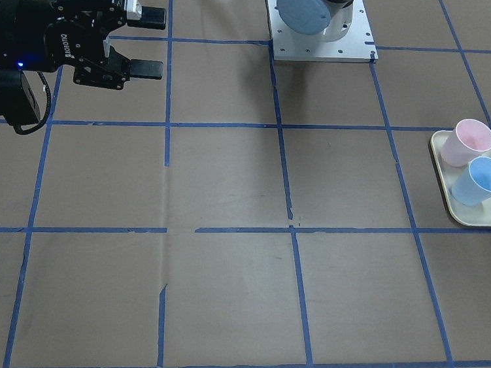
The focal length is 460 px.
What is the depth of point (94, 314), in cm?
77.0
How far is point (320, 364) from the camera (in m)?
0.748
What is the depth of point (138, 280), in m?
0.803
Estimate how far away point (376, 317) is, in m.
0.792
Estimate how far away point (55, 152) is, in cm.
92.2
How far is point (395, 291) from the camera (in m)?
0.815
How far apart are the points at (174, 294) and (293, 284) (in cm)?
21.2
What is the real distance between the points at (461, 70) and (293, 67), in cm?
40.9
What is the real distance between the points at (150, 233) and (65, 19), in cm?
48.2
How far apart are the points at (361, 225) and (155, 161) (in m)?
0.421
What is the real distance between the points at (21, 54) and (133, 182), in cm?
46.6
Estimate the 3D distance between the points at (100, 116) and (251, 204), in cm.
37.4
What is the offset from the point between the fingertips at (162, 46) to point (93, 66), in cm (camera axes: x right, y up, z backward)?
-7.8, -2.0, -0.8
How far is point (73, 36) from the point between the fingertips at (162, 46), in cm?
9.4
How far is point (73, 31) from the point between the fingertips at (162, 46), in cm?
9.5
